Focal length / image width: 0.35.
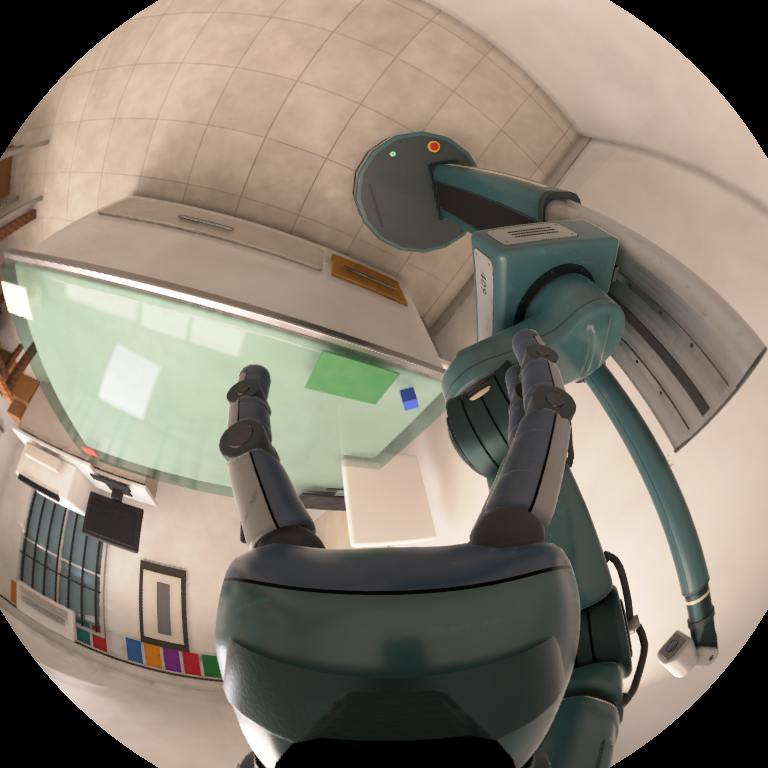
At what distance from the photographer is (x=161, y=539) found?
186.9cm

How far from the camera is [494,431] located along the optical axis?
21.9 cm

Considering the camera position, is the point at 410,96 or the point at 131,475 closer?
the point at 410,96

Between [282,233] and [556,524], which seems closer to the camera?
[556,524]

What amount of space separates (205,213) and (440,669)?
1.350 meters

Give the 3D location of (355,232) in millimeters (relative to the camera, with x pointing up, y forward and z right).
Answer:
(731, 1150, -138)

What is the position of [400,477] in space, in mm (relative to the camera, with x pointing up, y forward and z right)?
(-436, 1198, 77)

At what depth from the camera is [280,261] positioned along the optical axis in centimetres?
85.3

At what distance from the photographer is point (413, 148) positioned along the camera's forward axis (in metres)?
0.705

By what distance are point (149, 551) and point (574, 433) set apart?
3.707 meters

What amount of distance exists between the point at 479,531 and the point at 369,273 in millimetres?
1232

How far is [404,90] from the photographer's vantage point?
0.639 m

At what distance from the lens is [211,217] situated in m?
0.810

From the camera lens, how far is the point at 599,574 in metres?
0.110

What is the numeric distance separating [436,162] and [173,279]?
0.959 m

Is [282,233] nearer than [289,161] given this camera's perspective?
No

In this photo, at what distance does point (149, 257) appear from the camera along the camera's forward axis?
510 mm

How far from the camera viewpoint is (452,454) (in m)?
1.262

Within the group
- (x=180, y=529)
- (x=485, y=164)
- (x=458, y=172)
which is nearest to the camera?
(x=458, y=172)

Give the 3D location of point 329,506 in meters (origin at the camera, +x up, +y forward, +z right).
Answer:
(-0.717, 1.438, -0.319)

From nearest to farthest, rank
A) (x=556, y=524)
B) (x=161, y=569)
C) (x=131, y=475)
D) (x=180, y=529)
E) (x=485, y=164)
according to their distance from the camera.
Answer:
(x=556, y=524) < (x=485, y=164) < (x=131, y=475) < (x=161, y=569) < (x=180, y=529)

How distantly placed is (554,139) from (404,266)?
1.171 meters

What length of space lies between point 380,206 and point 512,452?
1.069m
